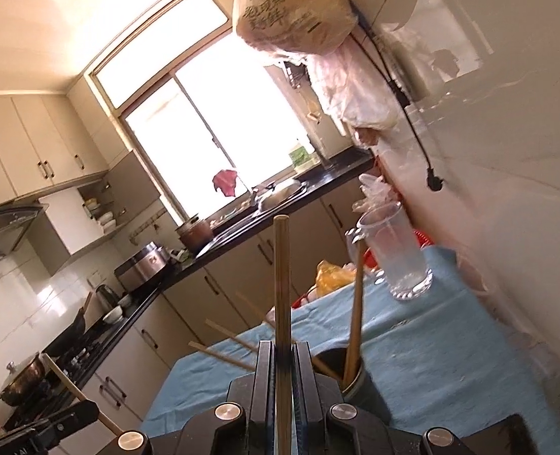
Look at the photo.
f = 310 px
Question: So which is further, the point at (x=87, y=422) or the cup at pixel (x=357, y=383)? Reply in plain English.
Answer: The cup at pixel (x=357, y=383) is deeper.

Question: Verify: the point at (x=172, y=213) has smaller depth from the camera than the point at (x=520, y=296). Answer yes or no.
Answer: No

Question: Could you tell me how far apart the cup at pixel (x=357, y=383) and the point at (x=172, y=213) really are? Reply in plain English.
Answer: Best guess: 217.6cm.

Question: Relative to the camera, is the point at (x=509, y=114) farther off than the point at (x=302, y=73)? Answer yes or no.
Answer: No

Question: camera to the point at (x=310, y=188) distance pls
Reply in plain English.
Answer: The depth is 162.2cm.

